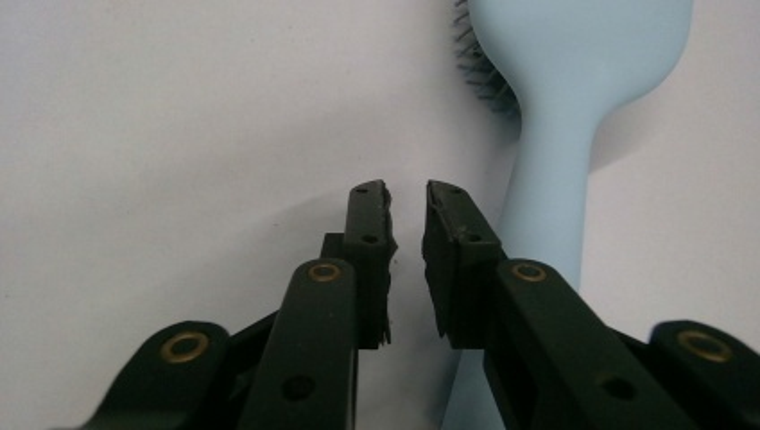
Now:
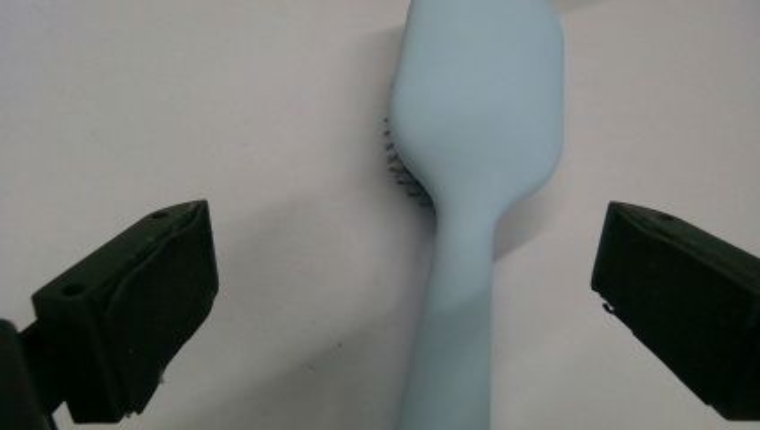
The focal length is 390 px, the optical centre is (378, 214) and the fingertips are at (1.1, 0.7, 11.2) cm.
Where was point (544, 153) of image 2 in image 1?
[663, 46]
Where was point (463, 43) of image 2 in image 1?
out of view
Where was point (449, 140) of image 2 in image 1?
[546, 24]
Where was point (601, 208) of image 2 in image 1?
[706, 127]
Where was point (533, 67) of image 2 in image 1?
out of view
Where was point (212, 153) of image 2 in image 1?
[252, 37]
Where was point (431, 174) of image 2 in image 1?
[518, 67]
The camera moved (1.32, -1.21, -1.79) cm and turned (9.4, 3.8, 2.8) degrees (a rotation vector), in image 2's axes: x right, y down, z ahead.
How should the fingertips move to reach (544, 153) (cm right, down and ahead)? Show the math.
Same point in image 1: (663, 46)
Lens distortion: small
Corrected for the turn = (663, 46) rotated by (-9.4, -3.8, -2.8) degrees = (605, 111)
Shift in x = 605 − 544 = 61 px
Pixels from centre = 605 − 378 = 227 px
Depth = (focal length × move right − pixels from centre × move ahead) ÷ shift = (390 × 1.32 − 227 × (-1.79)) ÷ 61 = (514.8 − (-406.33)) ÷ 61 = 921.13 ÷ 61 = 15.1 cm
Right of the camera = (x − centre x) × depth ÷ focal length = (544 − 378) × 15.1 ÷ 390 = 6.4 cm
Down from the camera = (y − centre y) × depth ÷ focal length = (153 − 214) × 15.1 ÷ 390 = -2.4 cm
From the fingertips = (right, down, depth) − fingertips = (6.4, -2.4, 15.1) − (1.1, 0.7, 11.2) = (5.3, -3.1, 3.9) cm
Would the fingertips close on that exact spot? no
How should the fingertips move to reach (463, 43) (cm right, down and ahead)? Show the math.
Same point in image 1: out of view, so can't triangulate
Estimated depth ≈ 15.7 cm
Right of the camera = (x − centre x) × depth ÷ focal length = (463 − 378) × 15.7 ÷ 390 = 3.4 cm
Down from the camera = (y − centre y) × depth ÷ focal length = (43 − 214) × 15.7 ÷ 390 = -6.9 cm
From the fingertips = (right, down, depth) − fingertips = (3.4, -6.9, 15.7) − (1.1, 0.7, 11.2) = (2.3, -7.6, 4.5) cm
Would the fingertips close on that exact spot? no
